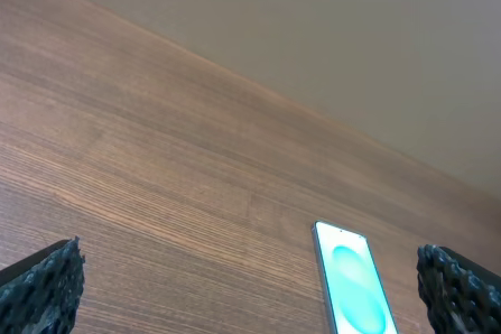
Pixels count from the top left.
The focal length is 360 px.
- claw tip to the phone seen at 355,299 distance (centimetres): 28
